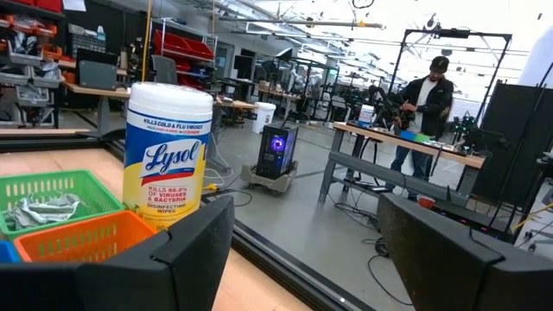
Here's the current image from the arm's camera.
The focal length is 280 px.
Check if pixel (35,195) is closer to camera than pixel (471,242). Nope.
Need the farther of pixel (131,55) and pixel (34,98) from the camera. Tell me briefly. Comparing pixel (131,55) with pixel (34,98), the object at greater depth is pixel (131,55).
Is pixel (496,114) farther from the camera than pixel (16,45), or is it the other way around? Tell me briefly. Of the pair pixel (496,114) and pixel (16,45), the one farther out is pixel (496,114).
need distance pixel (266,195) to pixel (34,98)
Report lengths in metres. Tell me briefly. The real-world distance between pixel (266,195) and pixel (34,98) is approximately 2.04 m.
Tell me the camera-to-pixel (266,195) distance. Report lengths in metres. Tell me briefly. From the viewpoint of this photo, pixel (266,195) is 2.69 m away.
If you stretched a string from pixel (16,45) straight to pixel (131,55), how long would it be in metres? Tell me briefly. Pixel (16,45) and pixel (131,55) sit about 1.76 m from each other.
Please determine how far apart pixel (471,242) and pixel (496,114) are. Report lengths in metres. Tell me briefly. The direct distance between pixel (471,242) and pixel (496,114) works out to 2.97 m.
